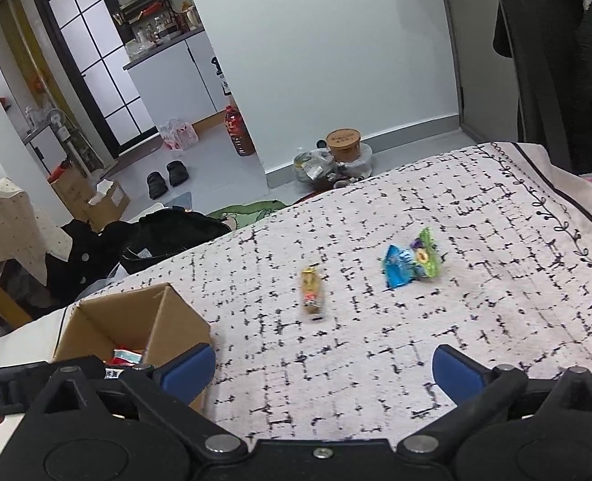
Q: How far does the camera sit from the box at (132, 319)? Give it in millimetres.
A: It's roughly 352 millimetres from the lens.
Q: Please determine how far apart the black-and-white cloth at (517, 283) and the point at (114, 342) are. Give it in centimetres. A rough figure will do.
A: Looks like 47 centimetres.
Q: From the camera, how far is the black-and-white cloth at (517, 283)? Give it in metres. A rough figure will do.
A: About 0.26 metres from the camera.
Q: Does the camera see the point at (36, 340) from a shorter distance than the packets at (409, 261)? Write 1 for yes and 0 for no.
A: 0
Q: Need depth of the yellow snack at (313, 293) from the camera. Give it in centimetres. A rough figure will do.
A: Depth: 34 centimetres.
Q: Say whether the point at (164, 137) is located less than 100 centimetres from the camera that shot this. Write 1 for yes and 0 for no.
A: 0
